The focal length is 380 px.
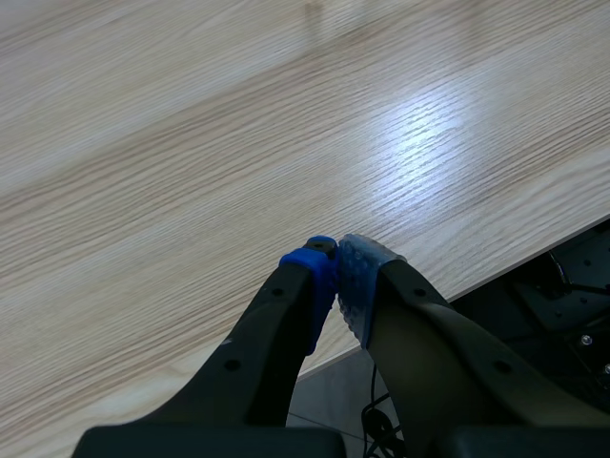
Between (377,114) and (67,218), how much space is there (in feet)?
0.710

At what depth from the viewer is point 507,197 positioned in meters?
0.205

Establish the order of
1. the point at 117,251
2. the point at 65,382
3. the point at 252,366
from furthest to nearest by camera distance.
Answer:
the point at 117,251 > the point at 65,382 > the point at 252,366

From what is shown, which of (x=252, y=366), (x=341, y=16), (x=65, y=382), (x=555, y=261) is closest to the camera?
(x=252, y=366)

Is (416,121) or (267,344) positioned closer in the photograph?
(267,344)

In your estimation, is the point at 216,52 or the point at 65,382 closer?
the point at 65,382

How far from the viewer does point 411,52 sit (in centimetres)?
25.8

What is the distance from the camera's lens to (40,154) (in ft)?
0.906

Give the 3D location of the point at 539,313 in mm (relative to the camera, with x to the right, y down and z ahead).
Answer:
(235, 78, 377)

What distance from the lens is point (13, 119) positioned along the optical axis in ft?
0.972

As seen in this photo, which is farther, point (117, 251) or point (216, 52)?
point (216, 52)

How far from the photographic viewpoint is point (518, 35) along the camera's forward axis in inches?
9.80

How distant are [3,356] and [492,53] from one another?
1.166 feet

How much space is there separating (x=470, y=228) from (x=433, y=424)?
0.146 metres

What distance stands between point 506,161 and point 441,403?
182 millimetres

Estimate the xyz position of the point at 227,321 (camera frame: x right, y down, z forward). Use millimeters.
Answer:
(-44, 45, 202)

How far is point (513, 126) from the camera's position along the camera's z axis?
0.222 metres

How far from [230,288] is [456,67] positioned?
204 millimetres

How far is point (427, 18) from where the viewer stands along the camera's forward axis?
0.269 m

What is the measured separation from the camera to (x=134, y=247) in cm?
23.0

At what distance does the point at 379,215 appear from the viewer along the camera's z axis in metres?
0.213

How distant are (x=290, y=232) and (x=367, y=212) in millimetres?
46

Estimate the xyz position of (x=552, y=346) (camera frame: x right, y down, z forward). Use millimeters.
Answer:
(239, 108, 364)
